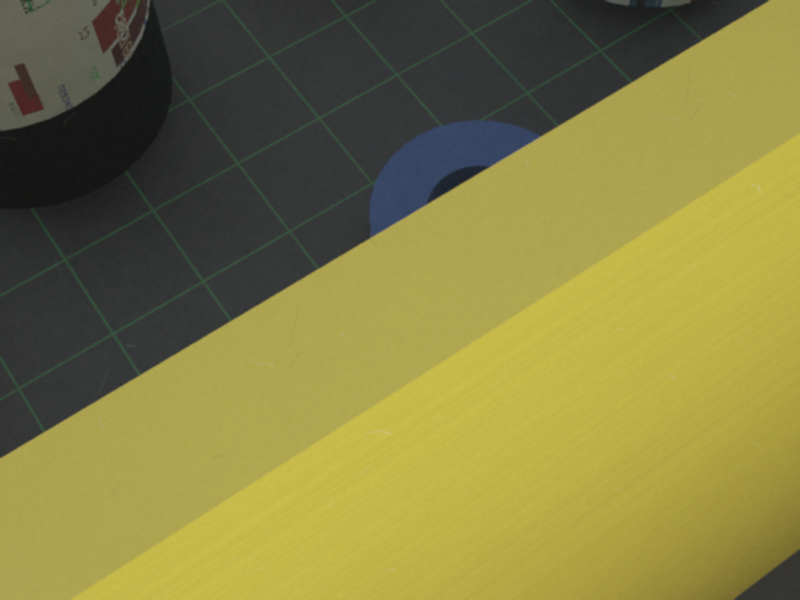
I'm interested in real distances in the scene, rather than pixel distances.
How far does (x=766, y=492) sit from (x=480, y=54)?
22.3 cm

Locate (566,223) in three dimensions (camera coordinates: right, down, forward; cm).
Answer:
(2.2, -1.0, 16.0)

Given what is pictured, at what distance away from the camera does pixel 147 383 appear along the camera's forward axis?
150 millimetres

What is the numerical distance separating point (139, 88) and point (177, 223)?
0.137ft

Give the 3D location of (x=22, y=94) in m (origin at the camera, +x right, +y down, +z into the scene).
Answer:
(-0.102, -0.055, 0.326)

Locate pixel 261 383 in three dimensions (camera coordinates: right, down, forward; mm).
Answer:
(-17, 10, 150)

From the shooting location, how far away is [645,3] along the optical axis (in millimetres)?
398

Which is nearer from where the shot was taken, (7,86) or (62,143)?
(7,86)

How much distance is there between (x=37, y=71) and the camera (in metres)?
0.322

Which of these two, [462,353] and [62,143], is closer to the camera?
[462,353]

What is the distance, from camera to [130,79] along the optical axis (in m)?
0.354

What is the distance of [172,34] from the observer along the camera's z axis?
0.404 meters

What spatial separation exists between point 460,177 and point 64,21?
120 millimetres

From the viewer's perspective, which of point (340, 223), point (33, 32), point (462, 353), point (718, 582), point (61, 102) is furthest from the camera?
point (718, 582)

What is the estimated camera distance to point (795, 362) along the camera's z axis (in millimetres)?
303

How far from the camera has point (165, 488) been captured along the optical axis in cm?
14.3

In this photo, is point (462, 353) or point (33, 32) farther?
point (33, 32)

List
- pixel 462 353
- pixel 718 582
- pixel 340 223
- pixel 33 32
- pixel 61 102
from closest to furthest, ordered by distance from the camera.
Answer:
1. pixel 462 353
2. pixel 33 32
3. pixel 61 102
4. pixel 340 223
5. pixel 718 582

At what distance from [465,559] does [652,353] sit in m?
0.065

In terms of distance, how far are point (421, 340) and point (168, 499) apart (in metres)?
0.037

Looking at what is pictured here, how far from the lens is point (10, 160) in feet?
1.145

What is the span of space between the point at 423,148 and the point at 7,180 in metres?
0.124

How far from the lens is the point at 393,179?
353 millimetres
